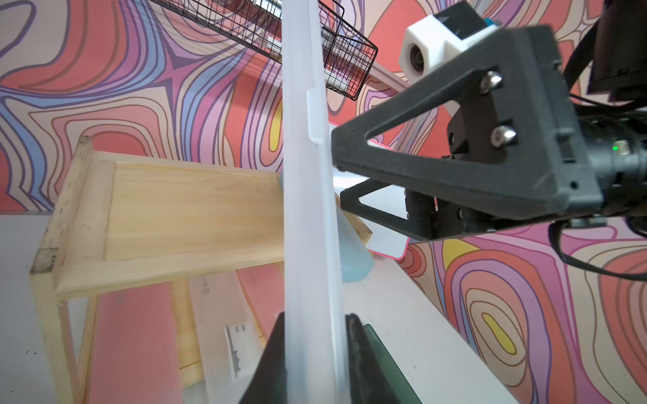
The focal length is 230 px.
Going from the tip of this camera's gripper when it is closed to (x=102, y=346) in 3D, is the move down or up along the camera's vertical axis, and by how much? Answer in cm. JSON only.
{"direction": "down", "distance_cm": 11.0}

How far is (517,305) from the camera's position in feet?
1.78

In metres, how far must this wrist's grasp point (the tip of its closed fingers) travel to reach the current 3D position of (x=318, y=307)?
0.02

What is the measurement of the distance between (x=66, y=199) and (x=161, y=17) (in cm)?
36.6

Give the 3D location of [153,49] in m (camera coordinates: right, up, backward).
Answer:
(-0.301, 0.246, -0.396)

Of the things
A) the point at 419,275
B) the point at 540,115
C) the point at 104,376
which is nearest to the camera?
the point at 540,115

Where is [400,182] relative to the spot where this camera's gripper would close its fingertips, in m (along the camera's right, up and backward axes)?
(0.033, 0.057, -0.004)

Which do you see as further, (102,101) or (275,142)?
(275,142)

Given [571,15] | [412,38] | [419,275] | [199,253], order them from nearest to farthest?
[412,38]
[199,253]
[571,15]
[419,275]

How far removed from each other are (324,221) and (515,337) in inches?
28.27

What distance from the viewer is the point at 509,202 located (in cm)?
8.3

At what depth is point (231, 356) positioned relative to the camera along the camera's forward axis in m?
0.30

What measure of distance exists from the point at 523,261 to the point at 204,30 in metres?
0.83

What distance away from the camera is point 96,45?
1.185ft

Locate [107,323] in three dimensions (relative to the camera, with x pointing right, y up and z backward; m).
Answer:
(-0.268, -0.144, -0.277)

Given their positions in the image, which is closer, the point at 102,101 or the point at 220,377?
the point at 220,377

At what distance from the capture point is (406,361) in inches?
17.78

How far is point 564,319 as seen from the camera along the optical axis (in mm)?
480

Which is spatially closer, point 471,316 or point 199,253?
point 199,253

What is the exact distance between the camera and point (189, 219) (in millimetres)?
230

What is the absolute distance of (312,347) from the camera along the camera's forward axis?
0.07 metres

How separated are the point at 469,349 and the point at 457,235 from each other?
21.62 inches

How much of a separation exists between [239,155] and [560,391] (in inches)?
34.35

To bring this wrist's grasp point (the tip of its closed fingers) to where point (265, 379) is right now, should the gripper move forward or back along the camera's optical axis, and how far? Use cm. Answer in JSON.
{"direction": "back", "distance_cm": 3.4}

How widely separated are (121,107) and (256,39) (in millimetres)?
282

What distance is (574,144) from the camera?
79mm

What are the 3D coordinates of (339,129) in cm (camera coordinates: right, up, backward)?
(0.6, 2.9, -10.1)
